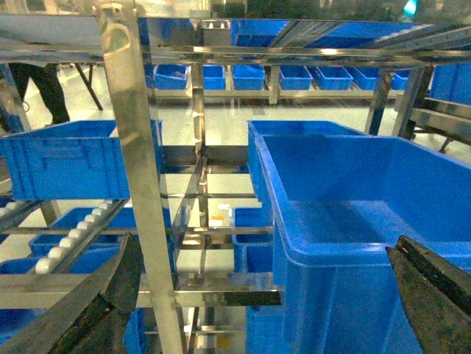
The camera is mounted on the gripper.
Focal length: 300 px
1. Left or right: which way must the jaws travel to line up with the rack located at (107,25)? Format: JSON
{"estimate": "left"}
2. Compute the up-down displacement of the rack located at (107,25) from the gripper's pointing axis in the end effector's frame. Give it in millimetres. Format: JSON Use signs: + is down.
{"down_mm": -56}
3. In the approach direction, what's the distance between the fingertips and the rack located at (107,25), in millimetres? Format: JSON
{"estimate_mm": 234}
